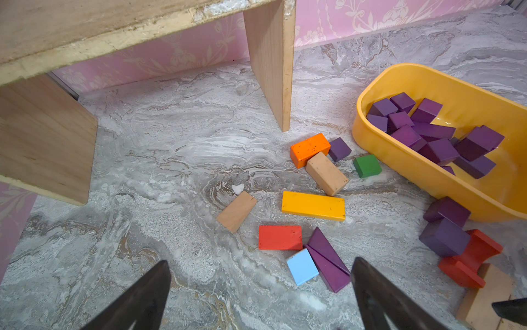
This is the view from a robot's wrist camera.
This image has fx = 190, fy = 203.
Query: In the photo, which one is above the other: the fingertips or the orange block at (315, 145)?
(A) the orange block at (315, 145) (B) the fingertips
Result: A
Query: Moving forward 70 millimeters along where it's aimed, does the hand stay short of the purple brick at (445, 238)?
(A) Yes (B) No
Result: A
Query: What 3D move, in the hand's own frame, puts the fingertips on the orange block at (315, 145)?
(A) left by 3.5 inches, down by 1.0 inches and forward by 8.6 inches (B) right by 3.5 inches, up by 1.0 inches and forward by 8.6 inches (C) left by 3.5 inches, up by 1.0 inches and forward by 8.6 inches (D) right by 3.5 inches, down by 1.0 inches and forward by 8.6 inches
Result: D
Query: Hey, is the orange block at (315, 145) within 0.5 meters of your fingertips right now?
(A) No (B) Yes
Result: B
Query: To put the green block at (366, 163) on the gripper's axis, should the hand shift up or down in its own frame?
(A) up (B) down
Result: B
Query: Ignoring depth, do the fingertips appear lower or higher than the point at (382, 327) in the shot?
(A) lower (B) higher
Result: B
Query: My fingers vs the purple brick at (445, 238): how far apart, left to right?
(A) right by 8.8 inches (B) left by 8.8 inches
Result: A
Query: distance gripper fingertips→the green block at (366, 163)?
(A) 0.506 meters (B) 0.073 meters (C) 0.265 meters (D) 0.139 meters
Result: C
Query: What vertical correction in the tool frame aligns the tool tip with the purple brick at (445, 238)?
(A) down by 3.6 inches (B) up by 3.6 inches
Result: A
